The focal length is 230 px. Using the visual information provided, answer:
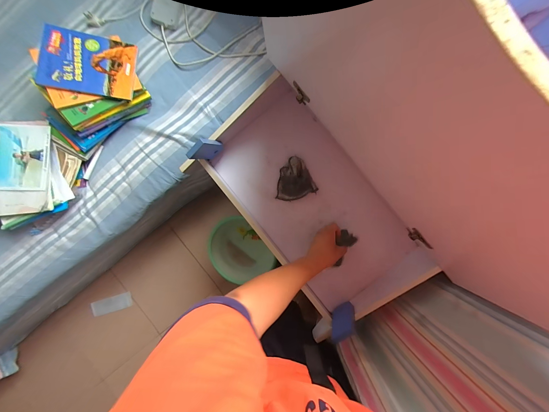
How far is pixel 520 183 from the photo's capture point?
1.299 ft

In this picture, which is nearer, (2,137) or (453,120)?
(453,120)

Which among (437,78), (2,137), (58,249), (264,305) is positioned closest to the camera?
(264,305)

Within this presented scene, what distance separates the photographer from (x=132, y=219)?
82.6 cm

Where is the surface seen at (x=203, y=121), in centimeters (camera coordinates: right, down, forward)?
(-23.6, -28.3, 77.5)

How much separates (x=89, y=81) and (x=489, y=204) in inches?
40.91

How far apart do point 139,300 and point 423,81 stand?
161.6 centimetres

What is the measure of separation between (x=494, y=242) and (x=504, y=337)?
16.5cm

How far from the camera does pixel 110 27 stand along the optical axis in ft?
2.610

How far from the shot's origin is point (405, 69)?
501mm

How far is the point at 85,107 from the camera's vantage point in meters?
0.682

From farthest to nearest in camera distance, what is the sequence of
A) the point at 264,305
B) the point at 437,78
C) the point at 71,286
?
the point at 71,286 > the point at 437,78 > the point at 264,305

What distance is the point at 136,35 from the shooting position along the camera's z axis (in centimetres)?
81.0

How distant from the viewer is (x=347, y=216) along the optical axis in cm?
68.1

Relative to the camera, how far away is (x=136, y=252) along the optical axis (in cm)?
116.8

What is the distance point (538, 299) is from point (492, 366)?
0.135 m

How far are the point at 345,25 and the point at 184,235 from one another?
1165mm

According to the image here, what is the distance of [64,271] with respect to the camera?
35.17 inches

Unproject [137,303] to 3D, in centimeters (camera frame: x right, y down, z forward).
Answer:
(-80.1, 57.0, 134.8)

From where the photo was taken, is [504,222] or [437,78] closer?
[504,222]

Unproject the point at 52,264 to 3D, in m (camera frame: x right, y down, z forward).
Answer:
(-0.816, 0.214, 0.851)

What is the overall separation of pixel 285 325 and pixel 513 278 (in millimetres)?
457

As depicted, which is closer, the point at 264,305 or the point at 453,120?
the point at 264,305
